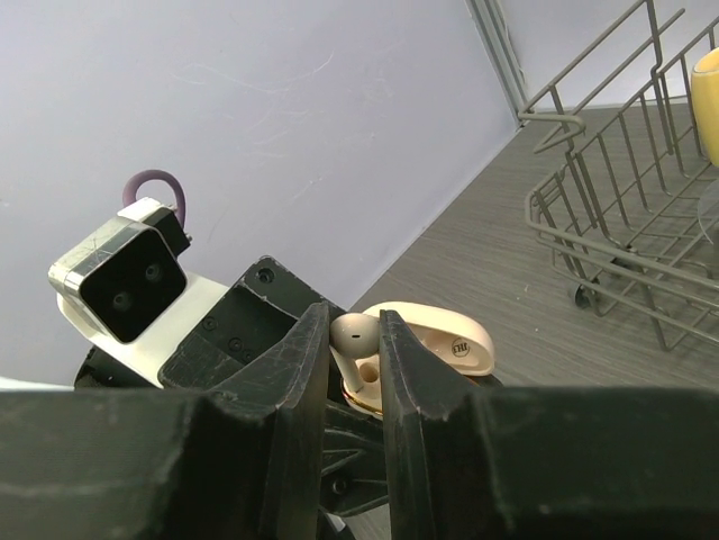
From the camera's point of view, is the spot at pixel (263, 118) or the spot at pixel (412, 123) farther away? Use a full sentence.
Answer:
Of the spot at pixel (412, 123) and the spot at pixel (263, 118), the more remote from the camera is the spot at pixel (412, 123).
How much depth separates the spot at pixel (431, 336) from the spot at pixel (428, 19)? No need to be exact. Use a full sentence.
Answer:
The spot at pixel (428, 19) sits deeper in the scene than the spot at pixel (431, 336), by 564 mm.
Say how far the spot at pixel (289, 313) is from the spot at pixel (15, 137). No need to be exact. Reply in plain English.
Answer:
Straight-line distance, the spot at pixel (289, 313) to the spot at pixel (15, 137): 493 mm.
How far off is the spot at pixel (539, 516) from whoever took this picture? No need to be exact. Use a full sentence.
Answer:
From the lens, the spot at pixel (539, 516) is about 29 mm away.
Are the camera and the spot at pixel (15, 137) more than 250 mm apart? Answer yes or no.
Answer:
Yes
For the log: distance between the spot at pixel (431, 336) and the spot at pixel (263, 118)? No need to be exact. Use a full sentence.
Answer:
The real-world distance between the spot at pixel (431, 336) and the spot at pixel (263, 118) is approximately 553 mm.
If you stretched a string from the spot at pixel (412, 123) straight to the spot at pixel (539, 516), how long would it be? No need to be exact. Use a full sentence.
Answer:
The spot at pixel (412, 123) and the spot at pixel (539, 516) sit about 781 mm from each other.
